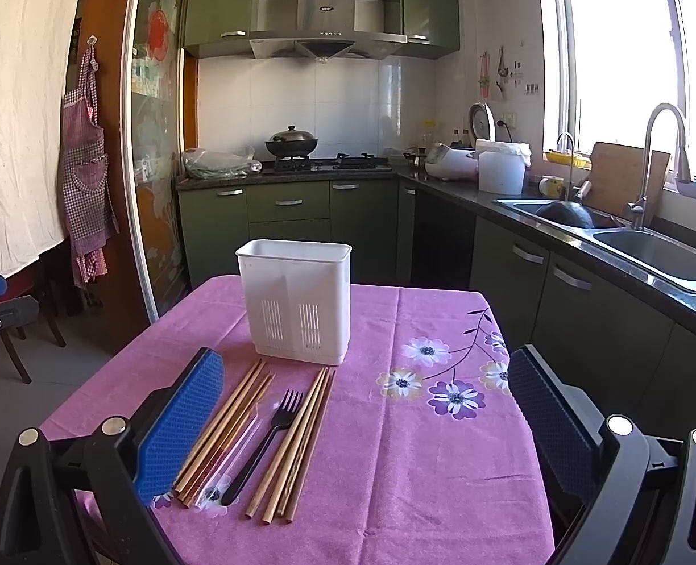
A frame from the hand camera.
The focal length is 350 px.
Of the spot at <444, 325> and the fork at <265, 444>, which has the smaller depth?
The fork at <265, 444>.

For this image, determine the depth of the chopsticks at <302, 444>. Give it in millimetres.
344mm.

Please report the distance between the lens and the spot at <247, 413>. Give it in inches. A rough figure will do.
15in.

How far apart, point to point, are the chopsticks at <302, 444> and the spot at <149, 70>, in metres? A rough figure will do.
1.74m.

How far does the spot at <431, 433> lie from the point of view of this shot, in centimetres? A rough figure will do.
36cm.

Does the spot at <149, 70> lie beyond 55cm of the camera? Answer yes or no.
Yes.

